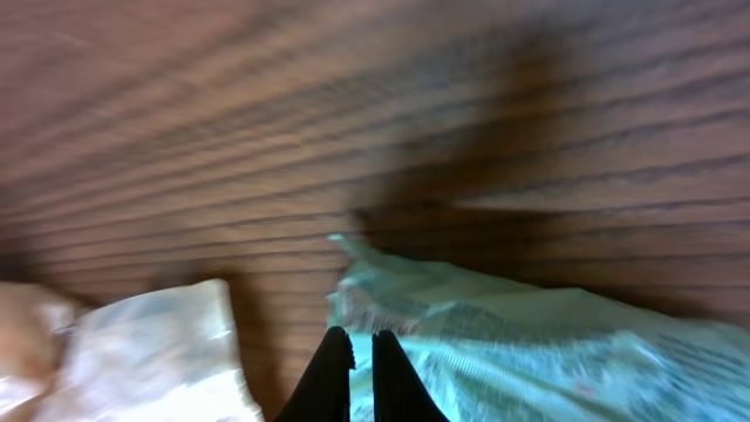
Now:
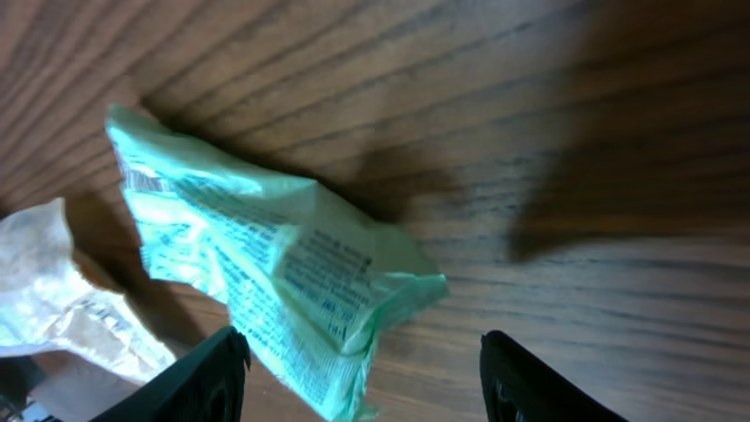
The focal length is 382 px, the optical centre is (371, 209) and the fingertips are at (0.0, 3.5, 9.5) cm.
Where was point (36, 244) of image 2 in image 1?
[182, 341]
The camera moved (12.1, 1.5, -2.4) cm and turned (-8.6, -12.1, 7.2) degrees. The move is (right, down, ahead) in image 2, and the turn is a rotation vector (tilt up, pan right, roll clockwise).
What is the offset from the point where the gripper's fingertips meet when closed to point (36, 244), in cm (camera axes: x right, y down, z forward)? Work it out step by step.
In image 1: (182, 341)
Lens distortion: small
Without the rotation = (182, 341) rotated by (8.6, 12.1, -7.2) degrees = (292, 288)
Shift in x = 292 - 36 = 256 px
Pixels from centre = 292 - 371 = -79 px
Depth = (focal length · move right - pixels from centre · move ahead) / shift = (382 · 12.1 - (-79) · (-2.4)) / 256 = (4622.2 - 189.6) / 256 = 4432.6 / 256 = 17.3 cm
Right of the camera ≈ -15.4 cm
Down from the camera ≈ 1.6 cm
From the fingertips = (right, down, depth) - fingertips = (-15.4, 1.6, 17.3) - (0.0, 3.5, 9.5) = (-15.4, -1.9, 7.8) cm
Between the fingers? no
